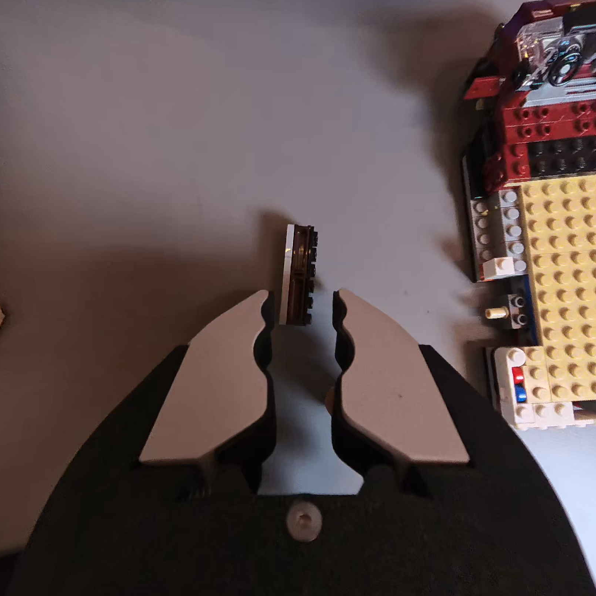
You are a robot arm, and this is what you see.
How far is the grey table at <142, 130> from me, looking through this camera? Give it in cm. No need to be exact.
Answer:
17 cm
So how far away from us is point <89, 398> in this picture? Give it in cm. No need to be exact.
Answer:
16 cm
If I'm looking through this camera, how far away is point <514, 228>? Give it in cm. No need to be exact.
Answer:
13 cm
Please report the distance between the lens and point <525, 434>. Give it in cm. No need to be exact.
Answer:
14 cm
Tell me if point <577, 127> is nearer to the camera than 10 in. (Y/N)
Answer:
Y
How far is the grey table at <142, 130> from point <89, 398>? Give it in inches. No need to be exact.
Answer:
6 in
